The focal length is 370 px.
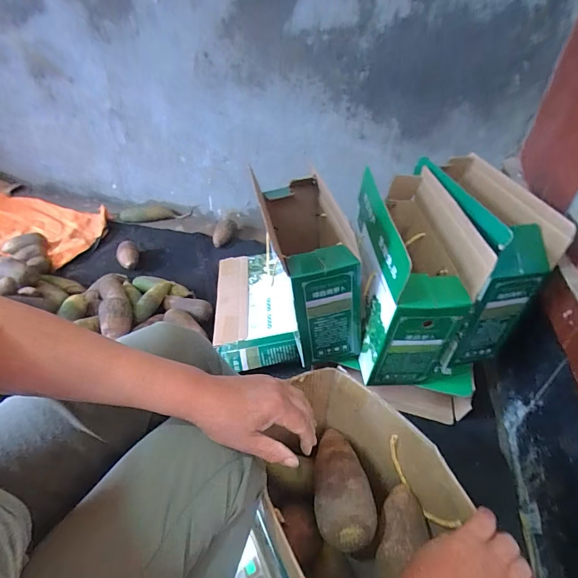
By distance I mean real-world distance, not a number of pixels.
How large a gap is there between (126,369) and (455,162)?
0.792 meters

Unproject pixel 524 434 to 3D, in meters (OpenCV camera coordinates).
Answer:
(0.492, 0.303, 0.769)

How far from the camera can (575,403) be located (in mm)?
610

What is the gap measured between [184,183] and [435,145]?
859mm

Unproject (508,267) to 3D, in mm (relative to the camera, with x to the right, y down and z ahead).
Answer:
(389, -38, 652)

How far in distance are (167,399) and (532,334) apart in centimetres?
80.7

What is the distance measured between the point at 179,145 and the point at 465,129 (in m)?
0.903

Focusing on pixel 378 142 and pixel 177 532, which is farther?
pixel 378 142

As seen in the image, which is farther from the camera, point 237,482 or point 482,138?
point 482,138

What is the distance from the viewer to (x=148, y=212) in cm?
143.4

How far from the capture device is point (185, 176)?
132.4cm

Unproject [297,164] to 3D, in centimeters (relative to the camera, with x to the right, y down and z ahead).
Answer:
(2.9, -43.9, 129.4)

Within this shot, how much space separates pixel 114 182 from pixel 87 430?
4.067 ft

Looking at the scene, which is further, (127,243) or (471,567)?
(127,243)

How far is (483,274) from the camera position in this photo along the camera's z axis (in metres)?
0.606

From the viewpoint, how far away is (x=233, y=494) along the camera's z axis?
0.339m

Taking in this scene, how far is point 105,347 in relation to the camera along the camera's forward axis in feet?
1.136

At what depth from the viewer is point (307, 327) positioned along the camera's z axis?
29.28 inches

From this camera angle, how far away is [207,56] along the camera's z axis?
96.2 centimetres

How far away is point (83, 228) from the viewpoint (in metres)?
1.342

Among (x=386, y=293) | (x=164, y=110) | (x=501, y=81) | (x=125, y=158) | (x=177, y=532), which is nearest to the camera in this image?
(x=177, y=532)

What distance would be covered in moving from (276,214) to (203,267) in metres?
0.400

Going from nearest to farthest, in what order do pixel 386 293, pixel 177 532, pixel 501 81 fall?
pixel 177 532 → pixel 386 293 → pixel 501 81
